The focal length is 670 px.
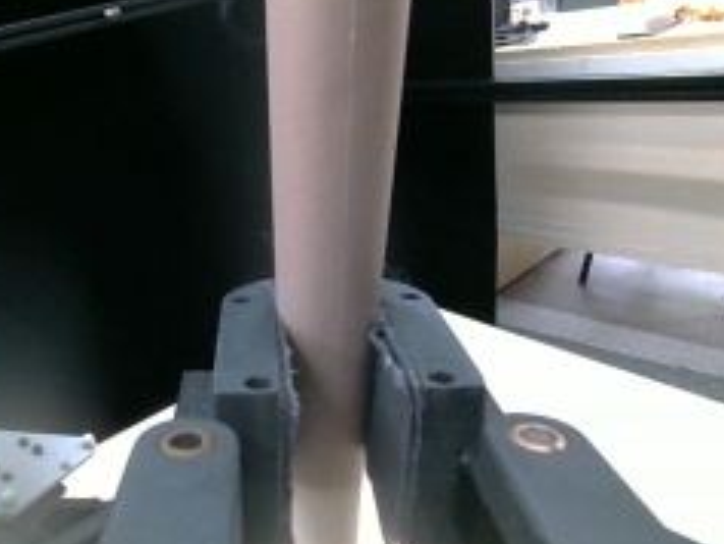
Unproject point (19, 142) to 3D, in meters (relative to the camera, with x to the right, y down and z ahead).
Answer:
(-0.618, -0.237, 1.129)

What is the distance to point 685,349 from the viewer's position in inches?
64.60

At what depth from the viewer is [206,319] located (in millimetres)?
1497

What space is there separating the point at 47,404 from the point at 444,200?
36.33 inches

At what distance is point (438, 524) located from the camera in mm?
83

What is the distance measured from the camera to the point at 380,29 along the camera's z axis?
0.07 metres

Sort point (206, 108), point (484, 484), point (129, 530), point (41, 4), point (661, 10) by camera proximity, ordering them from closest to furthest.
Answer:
point (129, 530)
point (484, 484)
point (41, 4)
point (206, 108)
point (661, 10)

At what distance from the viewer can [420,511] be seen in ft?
0.27

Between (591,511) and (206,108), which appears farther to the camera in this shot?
(206,108)

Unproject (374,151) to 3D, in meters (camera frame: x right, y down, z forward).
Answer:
(0.001, -0.014, 0.078)

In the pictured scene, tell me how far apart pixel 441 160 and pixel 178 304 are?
63.9 cm

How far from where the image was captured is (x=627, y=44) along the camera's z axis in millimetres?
1406

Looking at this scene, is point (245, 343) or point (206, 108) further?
point (206, 108)

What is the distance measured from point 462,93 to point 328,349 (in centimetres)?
127.2

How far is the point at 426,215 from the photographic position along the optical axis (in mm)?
1463

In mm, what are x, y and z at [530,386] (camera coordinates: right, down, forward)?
(134, 94, 565)

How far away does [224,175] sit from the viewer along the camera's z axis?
57.37 inches

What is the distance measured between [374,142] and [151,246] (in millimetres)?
1359

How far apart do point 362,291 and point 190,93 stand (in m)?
1.38

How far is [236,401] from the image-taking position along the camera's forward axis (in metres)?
0.07

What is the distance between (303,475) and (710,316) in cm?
186.0

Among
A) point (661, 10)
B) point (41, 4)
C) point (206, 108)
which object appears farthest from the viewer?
point (661, 10)

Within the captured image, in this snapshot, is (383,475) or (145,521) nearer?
(145,521)
